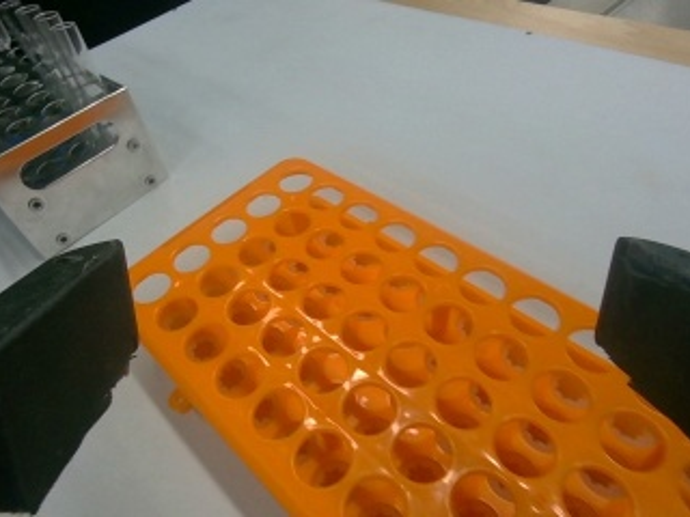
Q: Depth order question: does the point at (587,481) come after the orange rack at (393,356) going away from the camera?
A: no
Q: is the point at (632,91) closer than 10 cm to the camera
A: no
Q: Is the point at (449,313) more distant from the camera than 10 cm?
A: yes
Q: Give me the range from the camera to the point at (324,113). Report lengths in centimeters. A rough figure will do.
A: The point at (324,113) sits about 37 cm away.
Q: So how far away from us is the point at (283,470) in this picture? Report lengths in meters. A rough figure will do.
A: Depth: 0.15 m.
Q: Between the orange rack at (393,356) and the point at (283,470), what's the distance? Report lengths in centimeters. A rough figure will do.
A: I get 5 cm.
